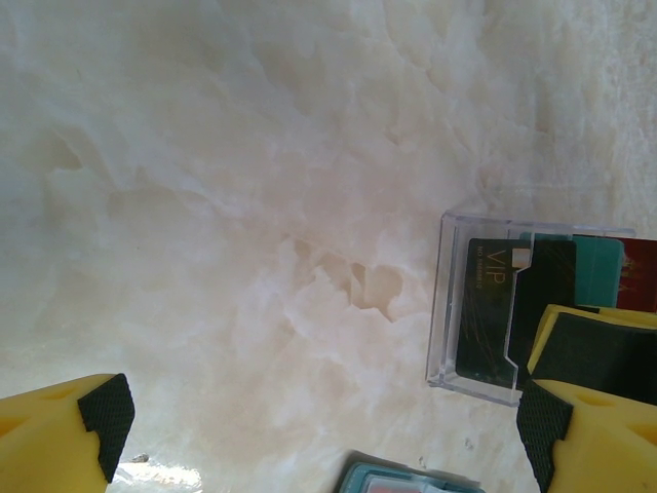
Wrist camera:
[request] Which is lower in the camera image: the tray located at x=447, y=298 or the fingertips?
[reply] The fingertips.
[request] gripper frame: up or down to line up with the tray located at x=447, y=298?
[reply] Down.
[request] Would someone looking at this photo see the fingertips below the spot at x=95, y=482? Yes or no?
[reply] No.
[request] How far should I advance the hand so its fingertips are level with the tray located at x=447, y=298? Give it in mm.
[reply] Approx. 143 mm.
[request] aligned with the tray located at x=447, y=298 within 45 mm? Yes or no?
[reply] No.
